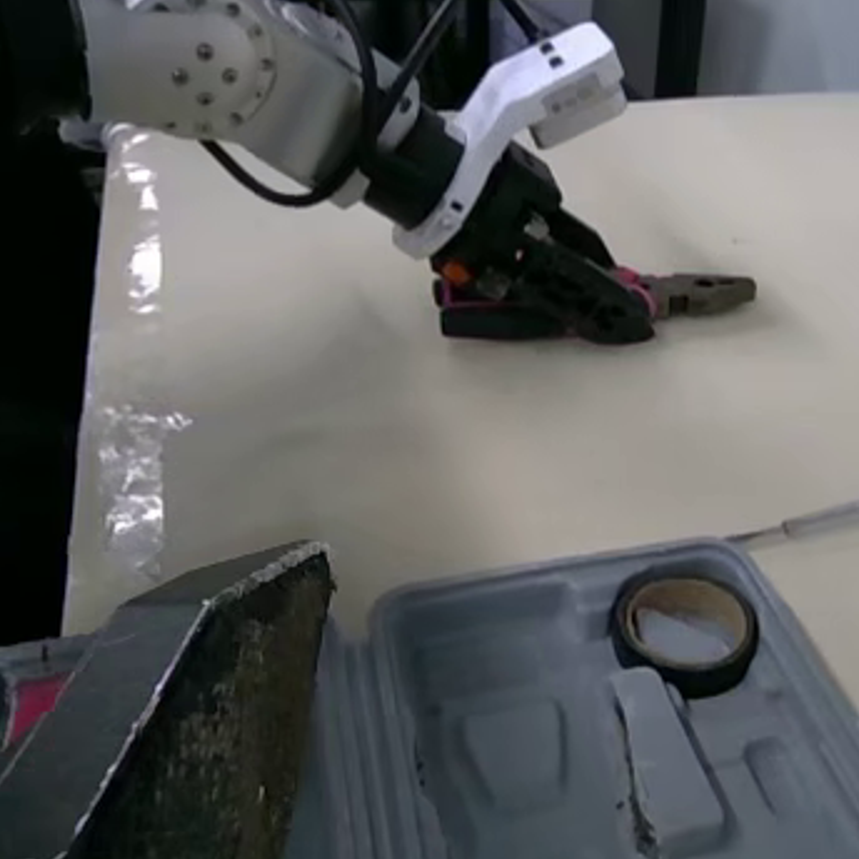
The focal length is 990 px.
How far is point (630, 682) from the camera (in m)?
0.270
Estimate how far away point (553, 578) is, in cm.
29.8
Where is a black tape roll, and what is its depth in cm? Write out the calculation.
Location: (692, 605)
Edges: (617, 596), (749, 661)
Size in pixels = √((749 - 617)² + (661 - 596)²) = 147 px
True size ≈ 4.3 cm
Depth = focal length · true size / size in pixels = 990 · 4.3 / 147 = 29.0 cm
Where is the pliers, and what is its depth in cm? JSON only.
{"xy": [665, 298], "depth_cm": 44.8}
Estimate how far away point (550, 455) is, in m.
0.372
